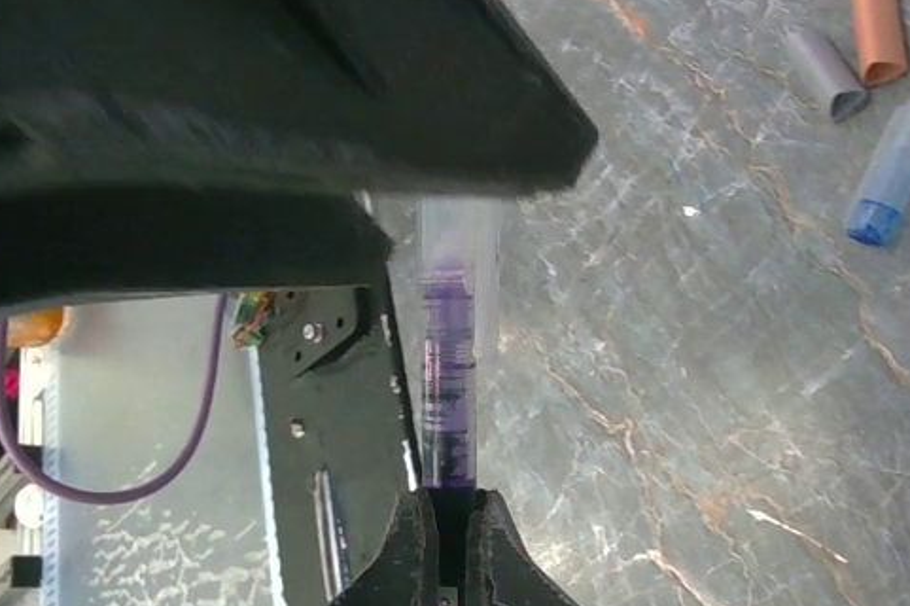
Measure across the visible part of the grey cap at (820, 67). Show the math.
True size ~ 3.4 cm
Endpoints: (792, 28), (852, 113)
Size in the image = sqrt((852 - 792)**2 + (113 - 28)**2) = 104 px
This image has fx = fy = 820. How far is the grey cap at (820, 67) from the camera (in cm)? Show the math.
Distance from the camera = focal length * true size / size in the image = 820 * 3.4 / 104 = 26.8 cm
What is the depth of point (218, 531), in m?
0.505
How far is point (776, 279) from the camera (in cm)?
26.5
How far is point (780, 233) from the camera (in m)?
0.266
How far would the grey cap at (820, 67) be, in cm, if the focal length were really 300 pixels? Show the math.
Distance from the camera = focal length * true size / size in the image = 300 * 3.4 / 104 = 9.8 cm
